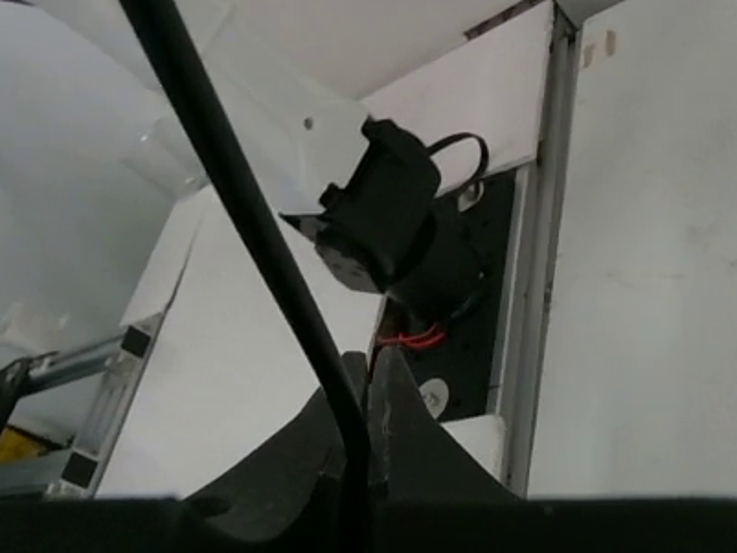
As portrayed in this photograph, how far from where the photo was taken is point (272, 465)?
0.088 m

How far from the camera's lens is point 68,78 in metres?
0.945

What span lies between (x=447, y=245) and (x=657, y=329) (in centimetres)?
13.9

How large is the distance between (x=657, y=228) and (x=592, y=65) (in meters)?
0.182

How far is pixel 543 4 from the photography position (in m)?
0.631

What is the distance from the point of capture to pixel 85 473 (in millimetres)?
773

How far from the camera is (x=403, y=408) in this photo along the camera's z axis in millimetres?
107

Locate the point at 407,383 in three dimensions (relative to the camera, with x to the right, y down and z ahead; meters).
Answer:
(0.007, 0.018, 0.122)

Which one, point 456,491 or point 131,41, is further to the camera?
point 131,41

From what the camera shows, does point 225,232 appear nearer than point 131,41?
No

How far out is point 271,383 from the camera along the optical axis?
2.007 feet

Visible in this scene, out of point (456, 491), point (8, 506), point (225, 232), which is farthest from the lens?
point (225, 232)

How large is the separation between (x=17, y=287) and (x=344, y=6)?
100.8cm

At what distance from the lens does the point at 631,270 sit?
412 millimetres

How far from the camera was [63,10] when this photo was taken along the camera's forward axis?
0.329 metres

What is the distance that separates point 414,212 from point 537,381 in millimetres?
121

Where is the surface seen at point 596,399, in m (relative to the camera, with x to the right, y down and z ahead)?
(0.122, 0.066, 0.383)
